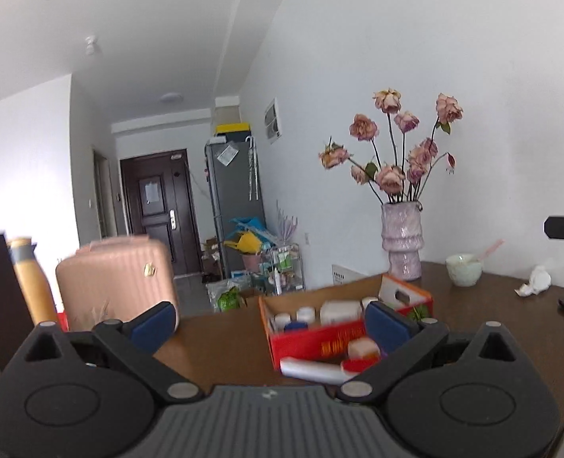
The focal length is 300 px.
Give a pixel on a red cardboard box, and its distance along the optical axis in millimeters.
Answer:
(313, 343), 476 millimeters

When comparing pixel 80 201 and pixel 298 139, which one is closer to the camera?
pixel 298 139

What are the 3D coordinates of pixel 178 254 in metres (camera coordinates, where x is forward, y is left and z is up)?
(4.659, 1.690, -0.416)

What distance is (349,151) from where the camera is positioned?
1.446 m

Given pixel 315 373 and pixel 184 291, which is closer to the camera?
pixel 315 373

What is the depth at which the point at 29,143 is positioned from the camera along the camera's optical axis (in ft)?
6.764

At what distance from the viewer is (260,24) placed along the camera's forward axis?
6.798ft

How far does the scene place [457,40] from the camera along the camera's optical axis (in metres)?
0.653

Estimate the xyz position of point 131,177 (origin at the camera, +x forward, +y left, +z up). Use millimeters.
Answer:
(4370, 2454, 851)

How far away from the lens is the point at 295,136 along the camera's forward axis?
6.910 ft

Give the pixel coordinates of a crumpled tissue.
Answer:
(537, 281)

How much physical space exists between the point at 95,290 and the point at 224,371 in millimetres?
362

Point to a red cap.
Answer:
(359, 365)

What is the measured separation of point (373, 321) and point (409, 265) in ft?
2.585

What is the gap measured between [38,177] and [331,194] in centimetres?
268.4

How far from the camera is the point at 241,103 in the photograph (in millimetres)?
3603

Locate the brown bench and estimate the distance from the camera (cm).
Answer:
[225,347], 58.4 cm

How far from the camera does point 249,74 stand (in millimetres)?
3008

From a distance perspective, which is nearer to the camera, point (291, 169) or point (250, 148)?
point (291, 169)

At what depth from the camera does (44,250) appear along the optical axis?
2.176 meters

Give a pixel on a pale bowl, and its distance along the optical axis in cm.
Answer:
(464, 269), 67.2 cm

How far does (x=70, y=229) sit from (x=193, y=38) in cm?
211.8
